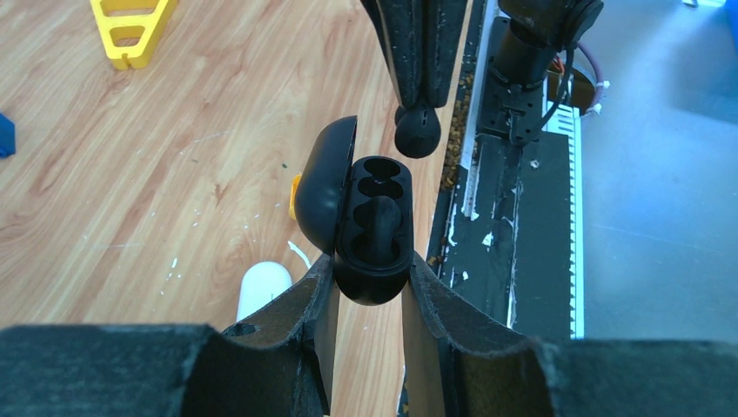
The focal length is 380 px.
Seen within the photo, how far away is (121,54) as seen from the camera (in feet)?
1.320

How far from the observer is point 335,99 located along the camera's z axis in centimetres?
41.8

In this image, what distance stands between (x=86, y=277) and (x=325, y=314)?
0.315 meters

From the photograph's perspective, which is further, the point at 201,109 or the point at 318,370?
the point at 201,109

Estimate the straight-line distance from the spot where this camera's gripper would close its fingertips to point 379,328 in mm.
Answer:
179

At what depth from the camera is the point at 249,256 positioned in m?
0.328

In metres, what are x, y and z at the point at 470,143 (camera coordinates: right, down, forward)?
(0.103, -0.074, 0.408)

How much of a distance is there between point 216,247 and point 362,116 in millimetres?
201

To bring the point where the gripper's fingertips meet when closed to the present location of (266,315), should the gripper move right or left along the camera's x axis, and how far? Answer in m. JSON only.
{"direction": "left", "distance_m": 0.023}

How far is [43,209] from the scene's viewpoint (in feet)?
1.087

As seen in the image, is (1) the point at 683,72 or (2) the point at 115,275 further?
(1) the point at 683,72

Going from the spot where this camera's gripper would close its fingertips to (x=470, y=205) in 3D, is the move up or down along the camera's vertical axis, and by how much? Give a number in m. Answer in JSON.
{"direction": "up", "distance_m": 0.024}

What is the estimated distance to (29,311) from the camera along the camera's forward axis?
0.293 metres

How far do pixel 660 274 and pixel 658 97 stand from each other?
244mm

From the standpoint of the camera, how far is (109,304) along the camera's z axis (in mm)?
300

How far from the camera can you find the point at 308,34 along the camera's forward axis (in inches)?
18.25

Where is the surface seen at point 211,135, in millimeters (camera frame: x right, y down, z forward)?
(-167, -78, 382)

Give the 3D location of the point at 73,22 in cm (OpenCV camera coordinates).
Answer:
(-35.7, -22.5, 43.9)

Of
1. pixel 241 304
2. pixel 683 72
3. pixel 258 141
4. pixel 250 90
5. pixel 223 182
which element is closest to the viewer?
pixel 241 304

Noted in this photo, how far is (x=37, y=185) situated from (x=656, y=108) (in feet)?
2.198

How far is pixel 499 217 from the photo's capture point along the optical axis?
0.367 meters

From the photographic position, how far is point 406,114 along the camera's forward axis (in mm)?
124

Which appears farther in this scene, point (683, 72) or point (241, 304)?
point (683, 72)

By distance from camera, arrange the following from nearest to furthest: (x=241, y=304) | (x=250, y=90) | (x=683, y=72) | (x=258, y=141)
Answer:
(x=241, y=304), (x=258, y=141), (x=250, y=90), (x=683, y=72)

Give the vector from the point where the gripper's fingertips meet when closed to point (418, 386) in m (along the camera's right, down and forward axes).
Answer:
(0.012, 0.025, -0.058)

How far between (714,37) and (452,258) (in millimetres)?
534

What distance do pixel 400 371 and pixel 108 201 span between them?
301 mm
